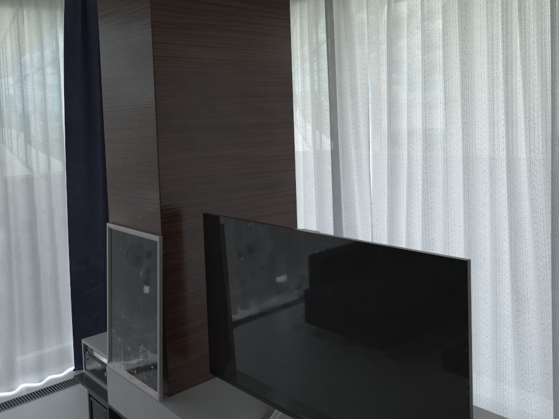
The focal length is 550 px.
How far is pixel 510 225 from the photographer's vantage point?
107 inches

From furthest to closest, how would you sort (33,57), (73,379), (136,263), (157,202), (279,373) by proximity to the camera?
(73,379) > (33,57) > (136,263) > (157,202) > (279,373)

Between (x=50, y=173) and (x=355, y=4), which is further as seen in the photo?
(x=50, y=173)

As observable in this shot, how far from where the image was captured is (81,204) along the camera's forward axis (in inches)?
151

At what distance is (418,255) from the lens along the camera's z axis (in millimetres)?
1580

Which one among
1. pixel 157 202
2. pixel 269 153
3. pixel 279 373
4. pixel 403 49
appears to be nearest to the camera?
pixel 279 373

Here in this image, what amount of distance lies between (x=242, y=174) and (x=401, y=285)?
117 cm

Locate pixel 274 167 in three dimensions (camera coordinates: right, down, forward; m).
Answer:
(-0.02, -0.21, 2.74)

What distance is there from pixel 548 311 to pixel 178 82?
6.74 feet

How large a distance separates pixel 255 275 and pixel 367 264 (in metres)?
0.57

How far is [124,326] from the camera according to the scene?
265 centimetres

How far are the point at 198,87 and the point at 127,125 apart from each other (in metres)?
0.37

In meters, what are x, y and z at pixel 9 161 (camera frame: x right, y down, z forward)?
(-1.72, -0.31, 3.51)

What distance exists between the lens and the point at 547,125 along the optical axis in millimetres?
2538

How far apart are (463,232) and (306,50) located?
1.60 m

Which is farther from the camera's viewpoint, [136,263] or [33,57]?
[33,57]

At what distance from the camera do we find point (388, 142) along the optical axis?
10.4 ft

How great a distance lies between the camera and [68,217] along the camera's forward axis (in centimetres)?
377

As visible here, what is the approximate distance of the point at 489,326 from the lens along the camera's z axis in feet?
9.76

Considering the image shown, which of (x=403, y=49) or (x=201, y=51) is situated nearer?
(x=201, y=51)

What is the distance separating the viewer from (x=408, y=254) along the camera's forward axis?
63.1 inches

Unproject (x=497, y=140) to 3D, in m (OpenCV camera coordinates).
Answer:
(1.11, -0.35, 2.75)

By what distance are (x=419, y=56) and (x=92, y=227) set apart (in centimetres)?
246
